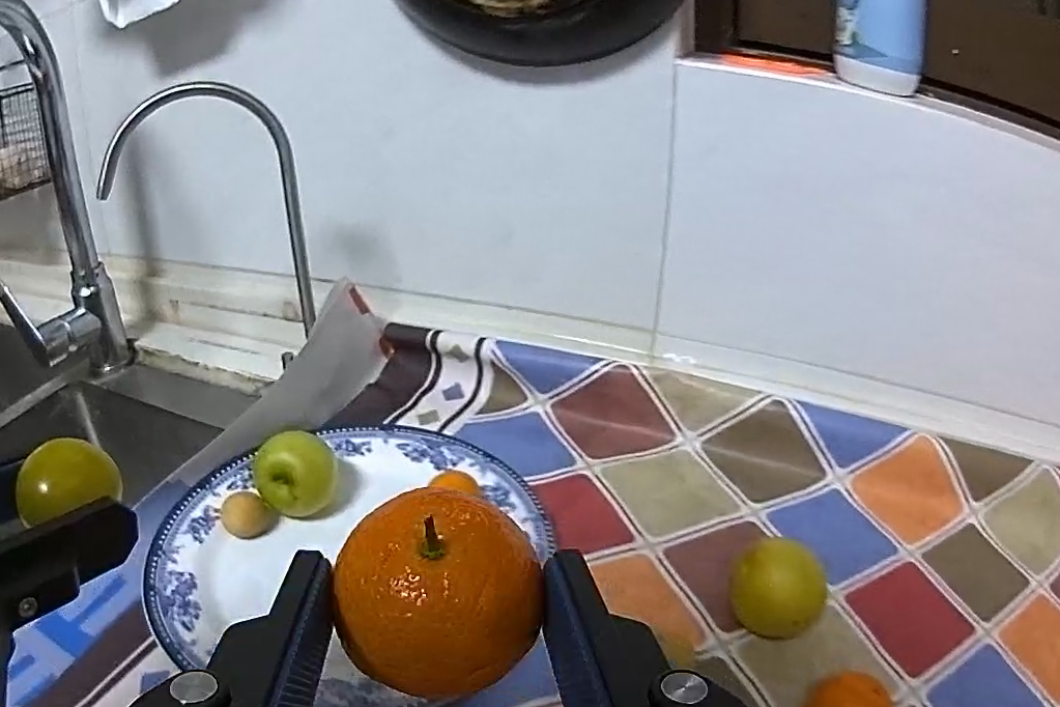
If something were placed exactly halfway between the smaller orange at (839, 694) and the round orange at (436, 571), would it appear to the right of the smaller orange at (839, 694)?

No.

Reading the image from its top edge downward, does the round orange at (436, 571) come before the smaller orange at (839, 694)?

Yes.

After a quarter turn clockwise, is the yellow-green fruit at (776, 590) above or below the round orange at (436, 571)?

Below.

